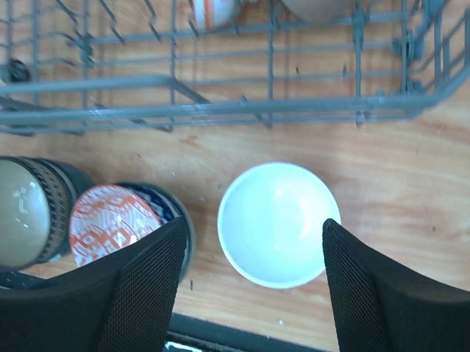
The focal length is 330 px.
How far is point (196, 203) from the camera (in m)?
0.384
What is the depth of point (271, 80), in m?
0.369
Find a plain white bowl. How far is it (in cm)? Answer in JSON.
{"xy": [277, 204], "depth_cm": 34.7}
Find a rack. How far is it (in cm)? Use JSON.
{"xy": [88, 64], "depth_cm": 38.4}
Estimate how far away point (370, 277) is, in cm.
8.3
